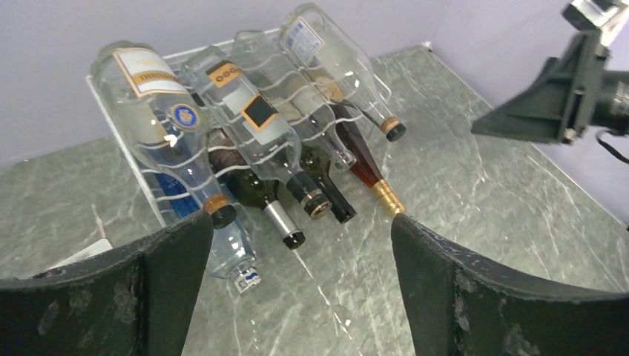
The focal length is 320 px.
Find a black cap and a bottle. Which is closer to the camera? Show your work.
Black cap: pixel (294, 240), depth ≈ 43.3 cm
Bottle: pixel (149, 104), depth ≈ 33.9 cm
Depths: 33.9 < 43.3
Closer: bottle
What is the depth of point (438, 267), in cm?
9.5
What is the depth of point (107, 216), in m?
0.456
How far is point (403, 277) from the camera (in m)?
0.130
